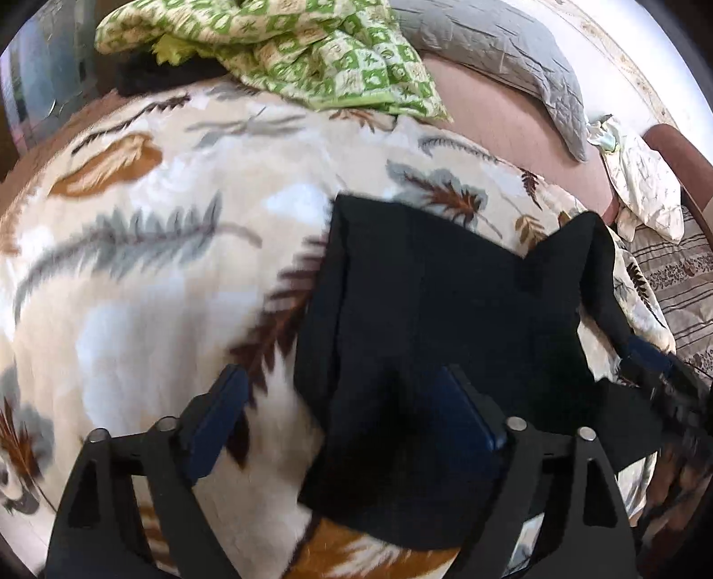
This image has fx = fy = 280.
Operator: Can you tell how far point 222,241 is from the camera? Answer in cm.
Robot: 15.6 cm
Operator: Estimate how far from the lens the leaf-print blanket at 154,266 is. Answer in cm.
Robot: 14.4 cm
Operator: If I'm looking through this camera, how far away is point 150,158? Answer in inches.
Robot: 7.8 in
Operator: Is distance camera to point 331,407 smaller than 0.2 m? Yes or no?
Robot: Yes
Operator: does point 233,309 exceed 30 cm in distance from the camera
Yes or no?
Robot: No
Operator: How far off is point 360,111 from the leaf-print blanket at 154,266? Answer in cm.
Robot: 36.3 cm
